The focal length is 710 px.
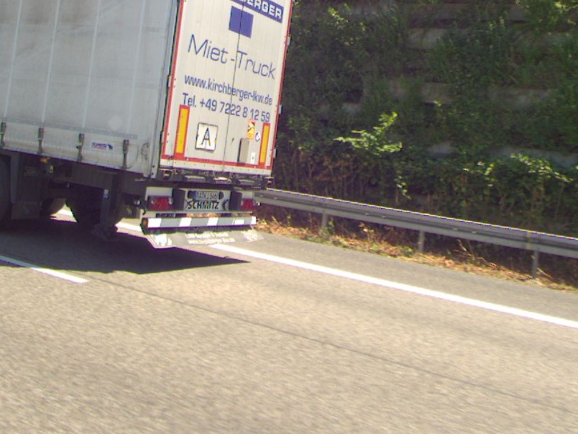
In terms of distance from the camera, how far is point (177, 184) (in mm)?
8124

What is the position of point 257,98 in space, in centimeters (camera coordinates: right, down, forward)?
(-35, -126, 783)

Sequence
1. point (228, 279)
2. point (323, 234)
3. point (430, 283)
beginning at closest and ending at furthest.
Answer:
1. point (228, 279)
2. point (430, 283)
3. point (323, 234)

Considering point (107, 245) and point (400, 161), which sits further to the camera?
point (400, 161)

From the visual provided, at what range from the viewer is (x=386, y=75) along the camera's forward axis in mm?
17346

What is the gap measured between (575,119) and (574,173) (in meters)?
1.40

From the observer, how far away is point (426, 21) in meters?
16.6

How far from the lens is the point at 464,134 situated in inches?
619

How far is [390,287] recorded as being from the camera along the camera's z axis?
9941mm

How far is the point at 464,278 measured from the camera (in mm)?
11503

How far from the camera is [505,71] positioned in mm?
15692

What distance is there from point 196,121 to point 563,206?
32.9ft

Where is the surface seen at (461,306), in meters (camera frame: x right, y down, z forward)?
(2.06, 1.02, 8.72)

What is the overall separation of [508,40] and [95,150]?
35.1 ft

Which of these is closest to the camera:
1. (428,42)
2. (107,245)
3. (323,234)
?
(107,245)

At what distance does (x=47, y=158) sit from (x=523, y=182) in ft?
31.2

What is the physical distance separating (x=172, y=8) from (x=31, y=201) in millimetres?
3110

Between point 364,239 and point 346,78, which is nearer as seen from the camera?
point 364,239

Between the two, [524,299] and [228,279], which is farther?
[524,299]

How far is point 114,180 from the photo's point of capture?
8615mm

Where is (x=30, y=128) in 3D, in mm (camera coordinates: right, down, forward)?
(-3245, -1061, 8711)

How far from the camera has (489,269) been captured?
534 inches

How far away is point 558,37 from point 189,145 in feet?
35.2
